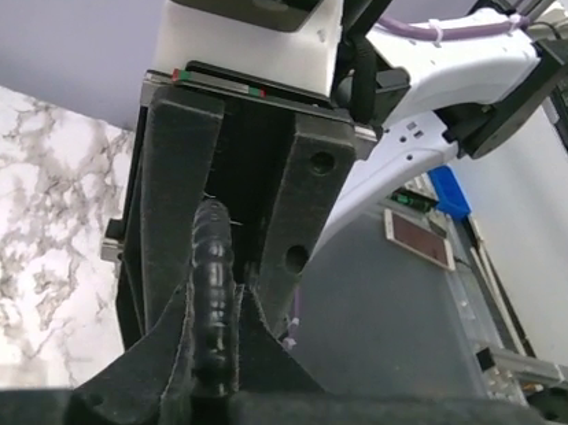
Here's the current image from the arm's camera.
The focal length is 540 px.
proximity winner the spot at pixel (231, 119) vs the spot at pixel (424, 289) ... spot at pixel (231, 119)
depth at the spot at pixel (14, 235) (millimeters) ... 547
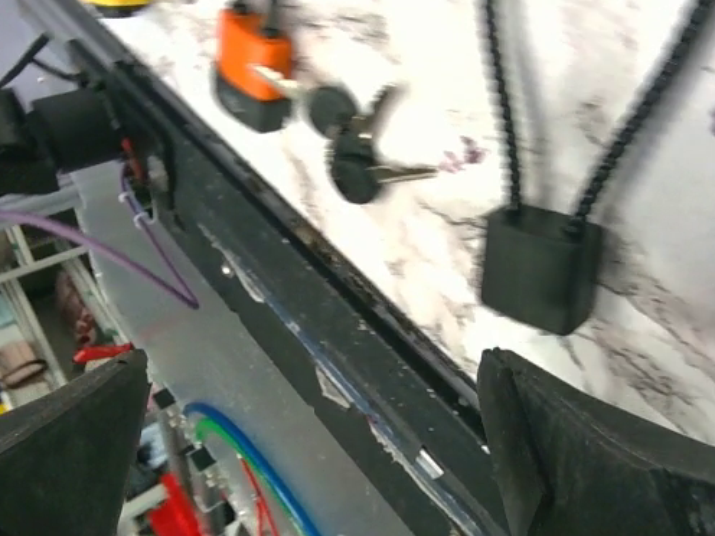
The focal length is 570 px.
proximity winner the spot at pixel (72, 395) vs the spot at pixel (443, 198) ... spot at pixel (72, 395)
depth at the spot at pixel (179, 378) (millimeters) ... 735
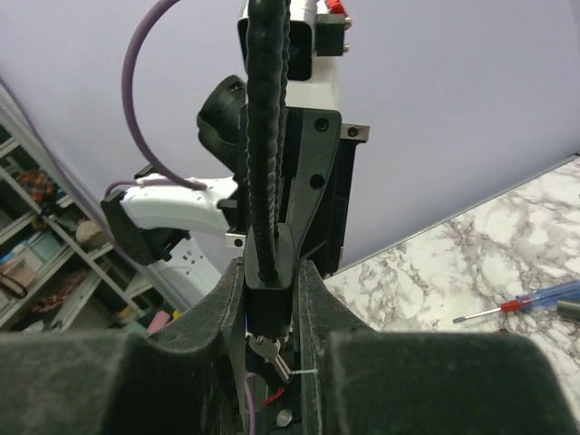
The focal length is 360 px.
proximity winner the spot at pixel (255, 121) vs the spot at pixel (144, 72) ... spot at pixel (255, 121)
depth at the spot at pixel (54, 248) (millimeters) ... 2479
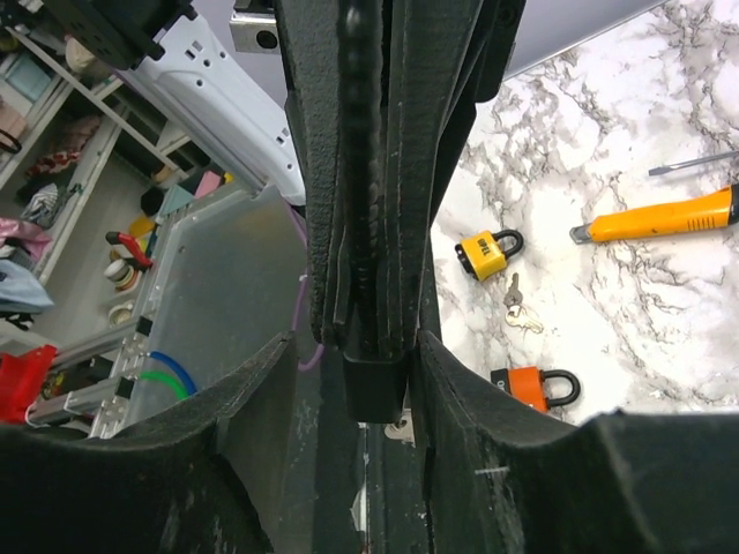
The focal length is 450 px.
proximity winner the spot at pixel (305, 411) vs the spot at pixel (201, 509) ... spot at pixel (201, 509)
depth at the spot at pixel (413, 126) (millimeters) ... 75
